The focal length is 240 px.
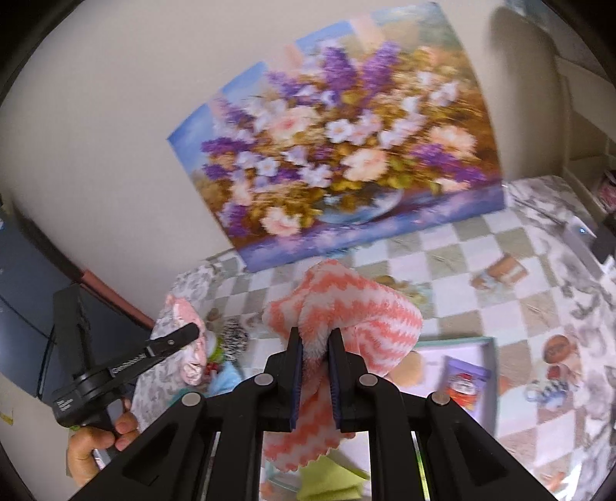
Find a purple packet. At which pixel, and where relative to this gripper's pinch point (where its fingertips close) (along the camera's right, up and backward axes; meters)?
[464,380], offset (0.184, -0.095, -0.092)

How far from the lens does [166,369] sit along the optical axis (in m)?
0.55

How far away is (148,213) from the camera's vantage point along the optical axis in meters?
0.62

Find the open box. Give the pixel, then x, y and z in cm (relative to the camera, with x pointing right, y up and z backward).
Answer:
(489, 347), at (23.1, -9.9, -23.2)

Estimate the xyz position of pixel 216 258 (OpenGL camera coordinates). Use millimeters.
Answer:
(-281, 38, -658)

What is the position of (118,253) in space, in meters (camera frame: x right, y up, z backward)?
(-0.913, 0.088, -0.838)

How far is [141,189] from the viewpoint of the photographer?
0.54 metres

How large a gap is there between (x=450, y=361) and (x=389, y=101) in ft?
1.25

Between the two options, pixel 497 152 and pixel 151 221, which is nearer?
pixel 497 152

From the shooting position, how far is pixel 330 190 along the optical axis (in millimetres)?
403

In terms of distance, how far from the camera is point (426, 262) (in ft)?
1.18

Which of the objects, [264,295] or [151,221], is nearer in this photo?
[264,295]

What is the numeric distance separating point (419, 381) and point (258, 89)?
513 millimetres

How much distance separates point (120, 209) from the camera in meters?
0.62

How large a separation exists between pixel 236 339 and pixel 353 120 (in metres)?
0.44

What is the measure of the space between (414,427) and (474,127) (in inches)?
16.17

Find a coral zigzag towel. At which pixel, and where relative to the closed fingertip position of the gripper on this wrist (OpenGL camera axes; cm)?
(347, 308), offset (1.9, 1.5, -0.5)

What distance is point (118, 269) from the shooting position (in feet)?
3.17

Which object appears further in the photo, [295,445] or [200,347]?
[200,347]

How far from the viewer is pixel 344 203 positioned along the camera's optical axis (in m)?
0.41
